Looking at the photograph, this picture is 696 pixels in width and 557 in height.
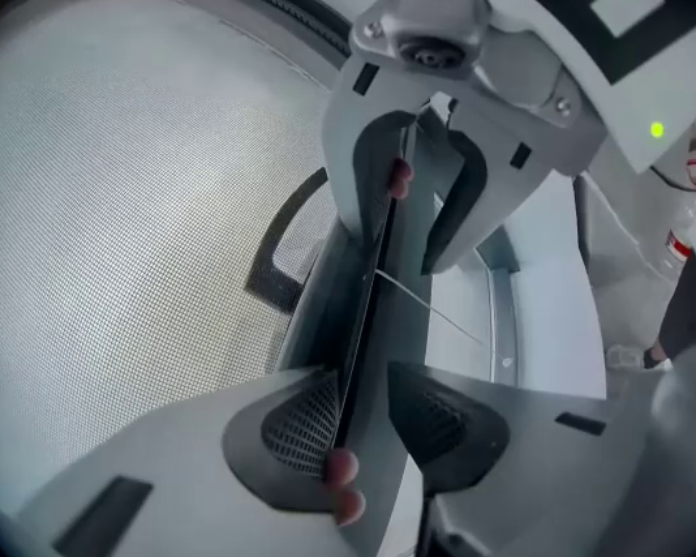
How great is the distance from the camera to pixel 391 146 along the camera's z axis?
4.04 inches

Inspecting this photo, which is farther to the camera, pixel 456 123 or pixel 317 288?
pixel 317 288

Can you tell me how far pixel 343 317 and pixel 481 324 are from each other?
2.137 feet

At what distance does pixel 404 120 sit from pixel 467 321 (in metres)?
0.597

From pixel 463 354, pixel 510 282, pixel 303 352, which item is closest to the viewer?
pixel 303 352

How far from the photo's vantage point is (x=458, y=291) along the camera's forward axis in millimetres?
525

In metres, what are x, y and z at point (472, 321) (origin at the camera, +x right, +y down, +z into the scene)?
(0.385, 0.137, 0.539)

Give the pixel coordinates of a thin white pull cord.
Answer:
[424, 304]

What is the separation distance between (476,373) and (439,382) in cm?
62.0

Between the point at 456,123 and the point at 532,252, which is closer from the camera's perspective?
the point at 456,123

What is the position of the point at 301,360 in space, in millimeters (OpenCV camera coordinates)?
(-24, 43, 97)

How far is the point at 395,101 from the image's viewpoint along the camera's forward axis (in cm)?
5.8

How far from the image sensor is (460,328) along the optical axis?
1.630ft

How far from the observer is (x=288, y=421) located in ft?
0.179

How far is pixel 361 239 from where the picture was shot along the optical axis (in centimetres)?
11.9

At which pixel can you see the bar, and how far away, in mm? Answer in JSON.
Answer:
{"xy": [335, 294], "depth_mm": 111}

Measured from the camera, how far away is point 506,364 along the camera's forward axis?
0.508 meters

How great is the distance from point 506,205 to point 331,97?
9.1 centimetres

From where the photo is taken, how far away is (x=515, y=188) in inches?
2.42
